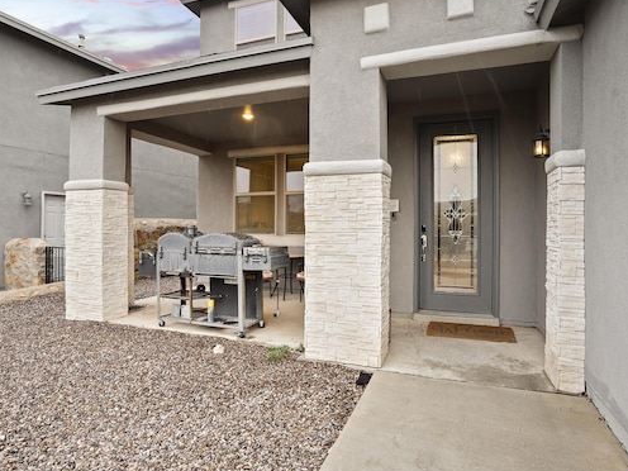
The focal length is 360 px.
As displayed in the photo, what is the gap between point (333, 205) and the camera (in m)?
3.57

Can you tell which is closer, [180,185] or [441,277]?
[441,277]

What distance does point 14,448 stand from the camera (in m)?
2.30

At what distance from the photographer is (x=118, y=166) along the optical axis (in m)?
5.35

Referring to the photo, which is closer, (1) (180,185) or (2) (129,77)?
(2) (129,77)

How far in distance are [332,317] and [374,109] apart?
205cm

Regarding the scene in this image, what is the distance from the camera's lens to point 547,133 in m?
3.90

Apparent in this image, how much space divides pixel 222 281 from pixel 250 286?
15.8 inches

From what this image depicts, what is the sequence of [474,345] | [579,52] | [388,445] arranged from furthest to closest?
[474,345]
[579,52]
[388,445]

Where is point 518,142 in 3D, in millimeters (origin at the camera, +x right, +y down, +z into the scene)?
(2660, -1210, 4608)

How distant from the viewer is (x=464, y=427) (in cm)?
241

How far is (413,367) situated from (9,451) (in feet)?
9.97

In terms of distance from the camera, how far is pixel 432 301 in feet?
16.5

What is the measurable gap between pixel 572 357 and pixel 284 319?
3.46m

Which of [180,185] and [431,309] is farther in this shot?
[180,185]

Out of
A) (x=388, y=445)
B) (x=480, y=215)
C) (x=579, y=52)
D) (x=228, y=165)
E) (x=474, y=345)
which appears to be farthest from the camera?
(x=228, y=165)

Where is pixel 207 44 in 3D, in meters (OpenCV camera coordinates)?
(-2.16, -3.85, 7.29)

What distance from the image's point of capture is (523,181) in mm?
4572

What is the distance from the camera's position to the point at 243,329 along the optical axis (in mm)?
4409

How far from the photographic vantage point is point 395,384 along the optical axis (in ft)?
10.1

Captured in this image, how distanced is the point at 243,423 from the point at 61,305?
5348mm

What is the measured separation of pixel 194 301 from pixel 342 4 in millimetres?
4858

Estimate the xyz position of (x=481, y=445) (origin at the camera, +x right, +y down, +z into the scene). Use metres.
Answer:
(1.04, 1.30, 2.22)
